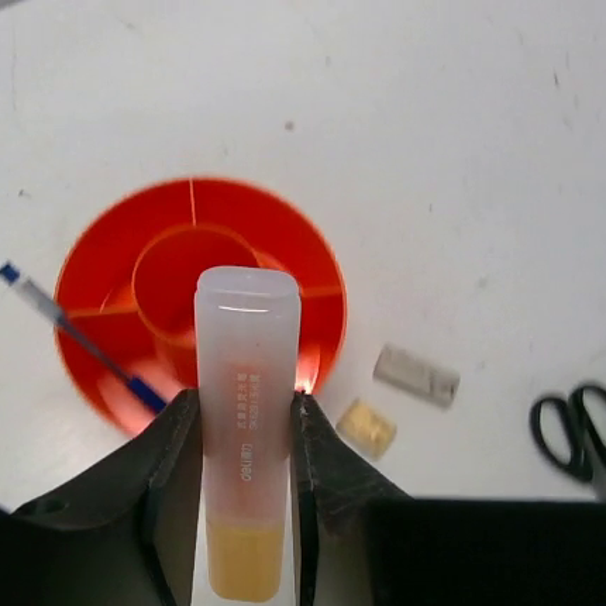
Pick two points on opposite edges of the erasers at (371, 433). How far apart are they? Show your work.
Physical size ≈ 3.5 cm
Endpoints: (343, 413), (389, 446)
Size in the image = √((389 − 343)² + (446 − 413)²) = 57 px
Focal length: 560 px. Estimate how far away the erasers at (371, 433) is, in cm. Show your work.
Distance = focal length × physical size ÷ size in the image = 560 × 3.5 ÷ 57 = 34.4 cm
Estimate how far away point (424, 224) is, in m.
0.408
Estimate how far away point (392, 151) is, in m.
0.426
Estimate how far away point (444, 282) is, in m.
0.394
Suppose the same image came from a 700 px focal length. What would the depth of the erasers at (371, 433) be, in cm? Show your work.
Distance = focal length × physical size ÷ size in the image = 700 × 3.5 ÷ 57 = 43.0 cm
